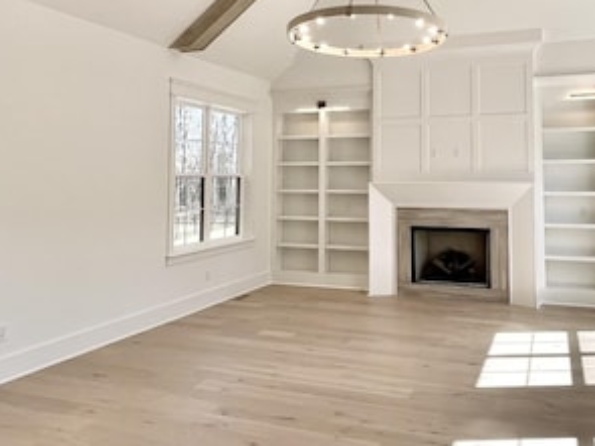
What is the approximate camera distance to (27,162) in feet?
15.0

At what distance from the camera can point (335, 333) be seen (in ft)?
17.7

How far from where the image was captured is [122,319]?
554cm

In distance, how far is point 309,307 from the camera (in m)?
6.45

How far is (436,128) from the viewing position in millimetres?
6468

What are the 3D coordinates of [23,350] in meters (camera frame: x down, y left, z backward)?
(0.87, 1.94, -4.67)

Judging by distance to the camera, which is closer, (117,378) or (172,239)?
(117,378)

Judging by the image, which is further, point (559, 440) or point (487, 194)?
point (487, 194)

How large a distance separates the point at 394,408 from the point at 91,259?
2.93 meters

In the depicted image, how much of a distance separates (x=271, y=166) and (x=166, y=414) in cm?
440

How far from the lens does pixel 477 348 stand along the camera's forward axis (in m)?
4.78

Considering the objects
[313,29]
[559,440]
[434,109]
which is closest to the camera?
[559,440]

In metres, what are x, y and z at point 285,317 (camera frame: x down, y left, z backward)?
(0.92, 0.07, -6.05)

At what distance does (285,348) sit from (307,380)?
808 mm

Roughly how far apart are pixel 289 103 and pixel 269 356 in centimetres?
383

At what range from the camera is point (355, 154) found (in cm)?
741

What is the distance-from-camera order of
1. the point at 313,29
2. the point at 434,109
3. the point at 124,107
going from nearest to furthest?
the point at 313,29
the point at 124,107
the point at 434,109

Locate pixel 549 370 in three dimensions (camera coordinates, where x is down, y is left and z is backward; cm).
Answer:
(108, -190, -417)

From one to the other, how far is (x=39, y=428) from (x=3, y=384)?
3.14ft

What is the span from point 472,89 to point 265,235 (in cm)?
333

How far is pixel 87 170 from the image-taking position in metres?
5.10

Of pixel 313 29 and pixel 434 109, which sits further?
pixel 434 109

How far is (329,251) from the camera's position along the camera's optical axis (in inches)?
301
